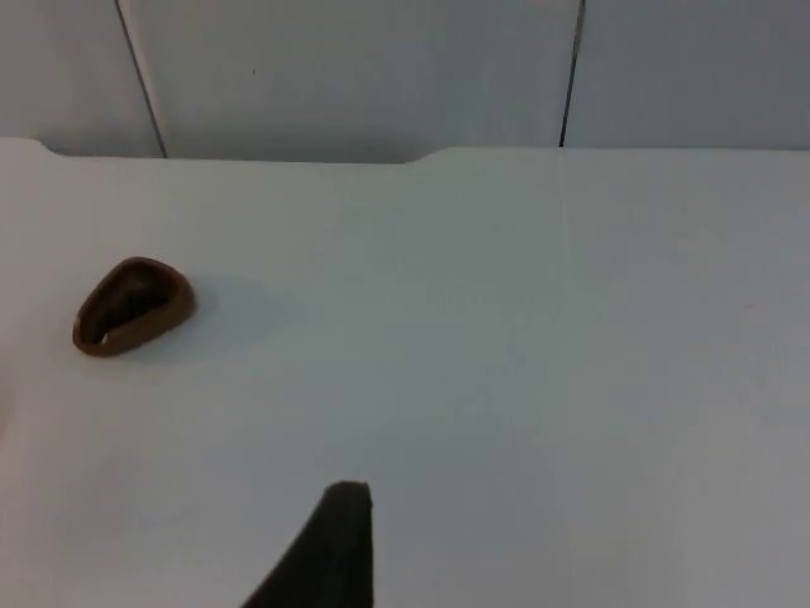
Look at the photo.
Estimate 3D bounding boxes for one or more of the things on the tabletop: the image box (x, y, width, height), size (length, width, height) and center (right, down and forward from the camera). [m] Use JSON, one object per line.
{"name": "brown bowl", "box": [72, 257, 123, 100], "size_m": [0.090, 0.060, 0.033], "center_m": [-0.212, 0.006, 0.598]}

